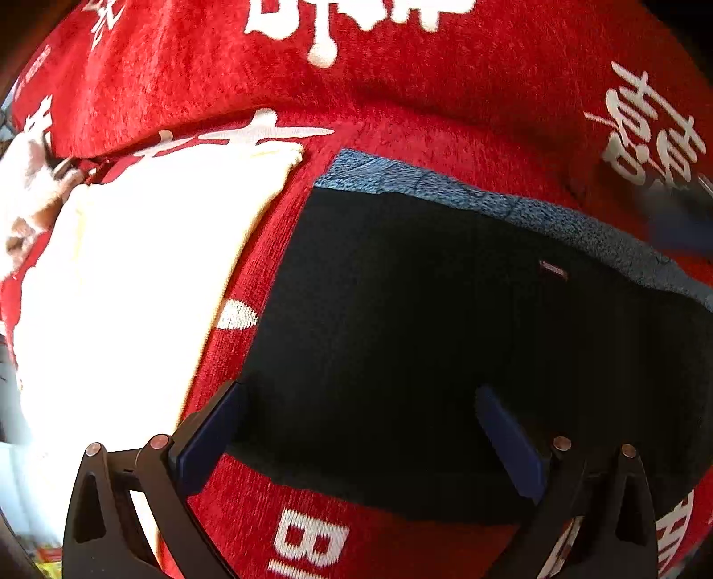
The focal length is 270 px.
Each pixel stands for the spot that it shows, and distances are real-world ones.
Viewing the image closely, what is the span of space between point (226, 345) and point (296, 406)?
5.0 centimetres

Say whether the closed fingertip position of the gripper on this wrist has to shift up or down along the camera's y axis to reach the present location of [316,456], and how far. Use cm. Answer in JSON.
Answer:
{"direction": "down", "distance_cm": 3.6}

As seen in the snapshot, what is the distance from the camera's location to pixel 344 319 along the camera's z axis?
0.138 metres

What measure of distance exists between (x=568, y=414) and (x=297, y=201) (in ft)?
0.674

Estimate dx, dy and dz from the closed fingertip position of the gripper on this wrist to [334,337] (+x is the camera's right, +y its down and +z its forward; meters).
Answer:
(-0.012, -0.018, 0.004)

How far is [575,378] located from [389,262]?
0.412 ft

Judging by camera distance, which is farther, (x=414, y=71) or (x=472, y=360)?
(x=414, y=71)

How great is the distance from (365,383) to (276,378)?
0.142ft

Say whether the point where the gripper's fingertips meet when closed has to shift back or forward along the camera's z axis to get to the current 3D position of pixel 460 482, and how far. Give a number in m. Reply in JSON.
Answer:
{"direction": "back", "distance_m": 0.030}

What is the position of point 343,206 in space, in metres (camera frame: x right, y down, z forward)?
(-0.009, -0.059, 0.159)

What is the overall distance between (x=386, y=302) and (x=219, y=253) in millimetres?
107

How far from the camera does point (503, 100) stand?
168 mm

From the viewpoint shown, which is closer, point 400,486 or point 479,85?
point 400,486

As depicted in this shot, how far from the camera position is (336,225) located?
154 mm

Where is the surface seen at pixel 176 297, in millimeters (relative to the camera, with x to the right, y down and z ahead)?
(-115, -4, 146)

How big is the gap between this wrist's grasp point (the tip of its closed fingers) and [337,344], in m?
0.019

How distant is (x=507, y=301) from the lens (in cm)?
13.3

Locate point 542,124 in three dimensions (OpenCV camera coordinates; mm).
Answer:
(166, -162, 167)

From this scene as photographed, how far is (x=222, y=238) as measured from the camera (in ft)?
0.526

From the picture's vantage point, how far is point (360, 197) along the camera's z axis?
0.530 feet

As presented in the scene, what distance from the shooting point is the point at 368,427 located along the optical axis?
0.382 ft

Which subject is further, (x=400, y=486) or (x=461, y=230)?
(x=461, y=230)

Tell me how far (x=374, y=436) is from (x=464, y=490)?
0.169 ft

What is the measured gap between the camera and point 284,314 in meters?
0.140

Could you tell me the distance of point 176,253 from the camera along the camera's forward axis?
15.9 centimetres
